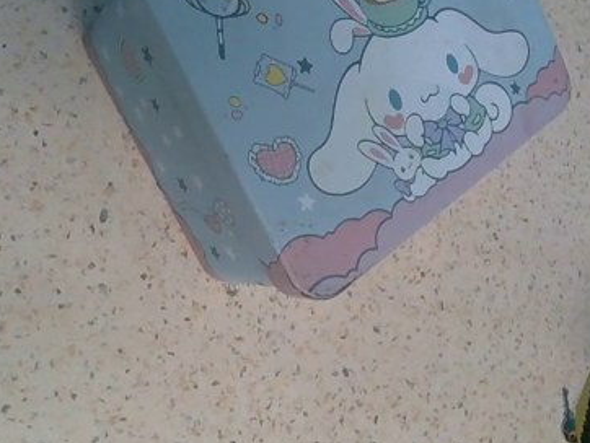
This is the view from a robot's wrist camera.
Prompt: Sideways move to line up with the box at (338, 98), please.
Response: Right: 25 mm.

Prompt: From this vantage point, how far off is the box at (338, 98)?
Response: 222 mm.

